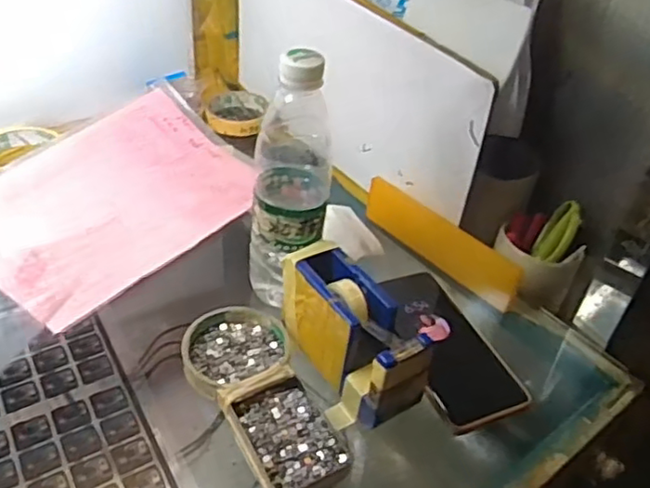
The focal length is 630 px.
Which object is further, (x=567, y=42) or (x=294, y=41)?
(x=294, y=41)

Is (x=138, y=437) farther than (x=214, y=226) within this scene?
No

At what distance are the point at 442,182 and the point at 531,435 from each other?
0.292 metres

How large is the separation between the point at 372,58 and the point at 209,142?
0.237 m

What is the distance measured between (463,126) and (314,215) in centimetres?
17.2

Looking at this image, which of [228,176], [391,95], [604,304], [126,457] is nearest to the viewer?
[126,457]

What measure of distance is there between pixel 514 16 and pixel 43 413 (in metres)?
0.521

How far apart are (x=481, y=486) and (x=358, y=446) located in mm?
265

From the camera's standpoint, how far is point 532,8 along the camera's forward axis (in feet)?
1.922

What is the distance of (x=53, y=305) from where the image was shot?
0.549 metres

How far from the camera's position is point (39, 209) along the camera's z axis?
64.1 centimetres

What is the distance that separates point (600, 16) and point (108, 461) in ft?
1.800

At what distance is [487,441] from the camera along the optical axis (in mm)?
699

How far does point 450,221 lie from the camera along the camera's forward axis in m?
0.625

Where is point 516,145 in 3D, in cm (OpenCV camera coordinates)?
(20.9, -10.8, 68.7)

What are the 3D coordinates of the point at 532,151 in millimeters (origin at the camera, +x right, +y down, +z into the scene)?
(224, -99, 678)

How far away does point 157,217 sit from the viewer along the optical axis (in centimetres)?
65.1

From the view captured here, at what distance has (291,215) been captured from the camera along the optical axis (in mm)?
506

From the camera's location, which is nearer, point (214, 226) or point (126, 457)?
point (126, 457)

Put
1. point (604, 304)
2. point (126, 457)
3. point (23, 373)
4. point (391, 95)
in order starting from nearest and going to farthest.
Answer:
point (126, 457)
point (23, 373)
point (604, 304)
point (391, 95)

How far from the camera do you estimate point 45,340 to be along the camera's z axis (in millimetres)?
525

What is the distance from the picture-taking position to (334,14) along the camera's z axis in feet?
2.199

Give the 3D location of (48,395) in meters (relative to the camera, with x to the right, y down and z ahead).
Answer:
(-0.208, 0.114, 0.483)
